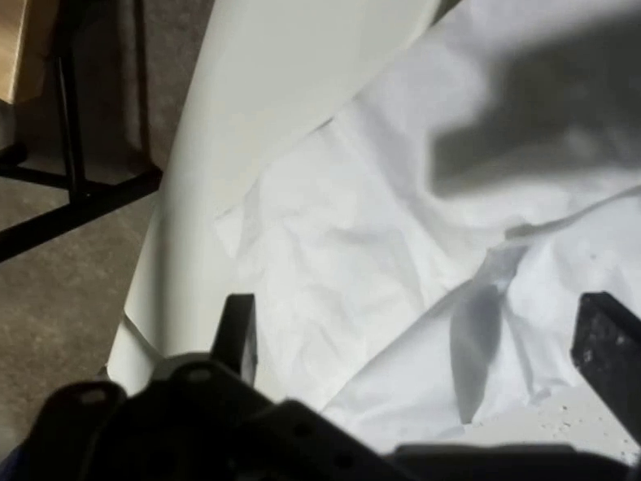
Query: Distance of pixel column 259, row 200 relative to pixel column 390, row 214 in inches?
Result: 2.7
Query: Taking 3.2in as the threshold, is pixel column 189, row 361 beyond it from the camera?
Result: Yep.
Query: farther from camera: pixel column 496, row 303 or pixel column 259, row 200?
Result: pixel column 259, row 200
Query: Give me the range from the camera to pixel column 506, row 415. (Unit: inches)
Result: 9.6
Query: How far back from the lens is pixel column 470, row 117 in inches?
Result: 8.1
